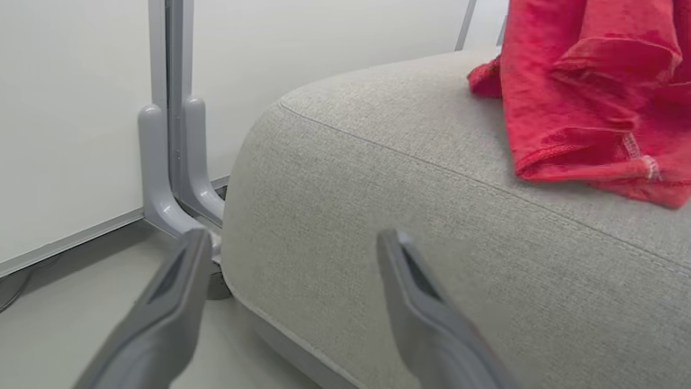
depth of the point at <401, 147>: 34.7 cm.
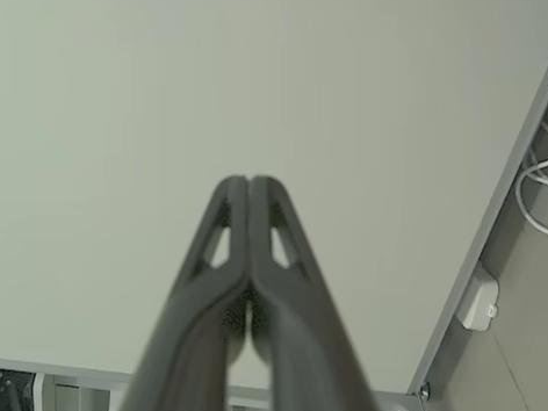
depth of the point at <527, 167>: 89.2 cm.
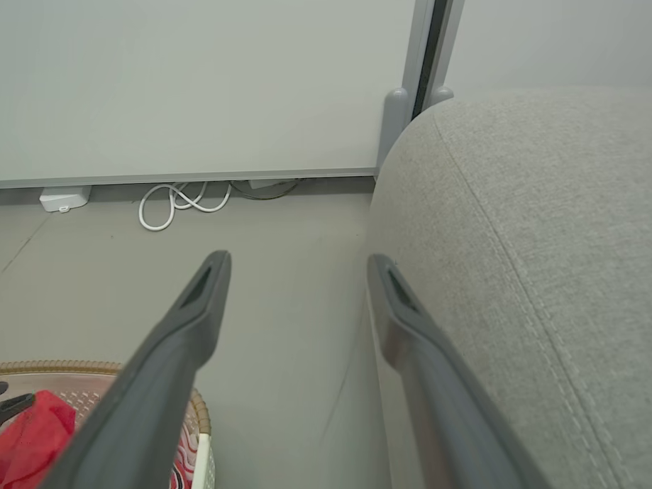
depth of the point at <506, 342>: 17.3 cm.
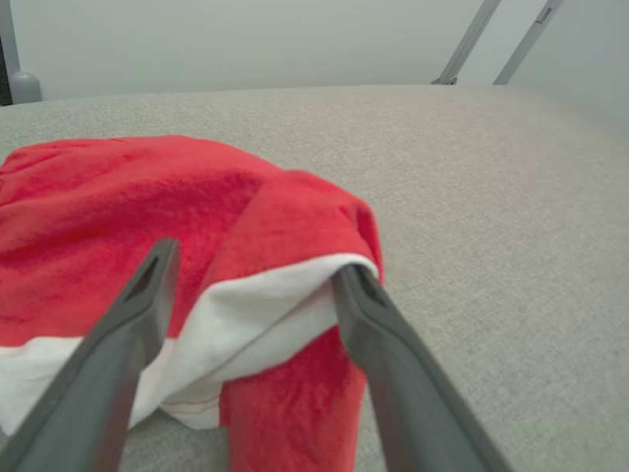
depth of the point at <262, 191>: 12.0 cm.
